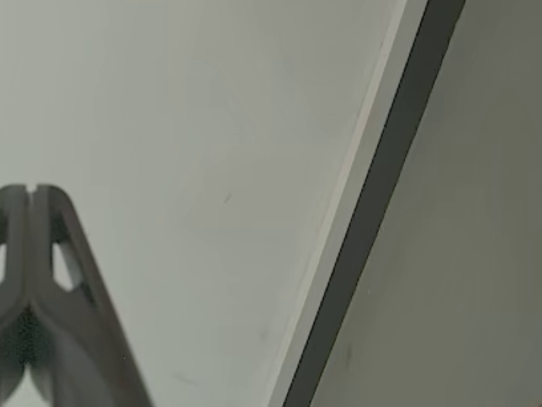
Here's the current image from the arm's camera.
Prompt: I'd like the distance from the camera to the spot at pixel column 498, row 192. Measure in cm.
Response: 72.6 centimeters

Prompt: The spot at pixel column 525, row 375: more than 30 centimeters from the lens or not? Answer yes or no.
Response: yes

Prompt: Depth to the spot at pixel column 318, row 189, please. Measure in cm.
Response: 80.8 centimeters

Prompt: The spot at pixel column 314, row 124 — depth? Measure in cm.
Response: 76.1 centimeters

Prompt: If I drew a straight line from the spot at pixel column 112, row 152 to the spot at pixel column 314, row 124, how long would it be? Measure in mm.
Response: 222 millimeters

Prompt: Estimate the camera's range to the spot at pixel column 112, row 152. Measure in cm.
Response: 68.7 centimeters

